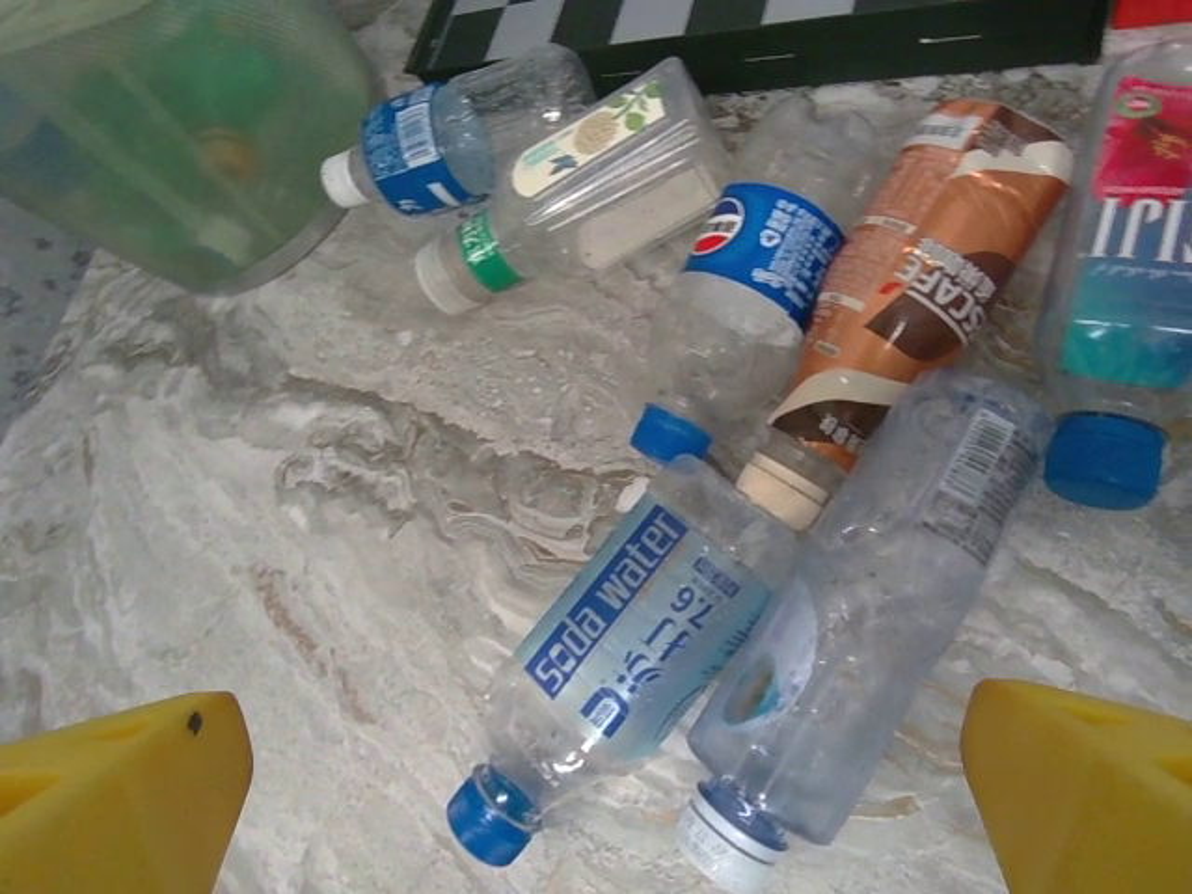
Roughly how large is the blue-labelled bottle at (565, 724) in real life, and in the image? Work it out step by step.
Real span: about 16.0 cm
Edges: (466, 847), (746, 501)
Apparent span = sqrt((746 - 466)^2 + (847 - 501)^2) = 445 px
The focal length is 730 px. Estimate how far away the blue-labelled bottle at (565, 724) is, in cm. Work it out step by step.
Depth = focal length * real span / apparent span = 730 * 16.0 / 445 = 26.2 cm
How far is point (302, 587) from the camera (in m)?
0.382
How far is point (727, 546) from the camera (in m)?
0.244
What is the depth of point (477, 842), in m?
0.259
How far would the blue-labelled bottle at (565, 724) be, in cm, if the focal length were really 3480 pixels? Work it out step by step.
Depth = focal length * real span / apparent span = 3480 * 16.0 / 445 = 125.1 cm
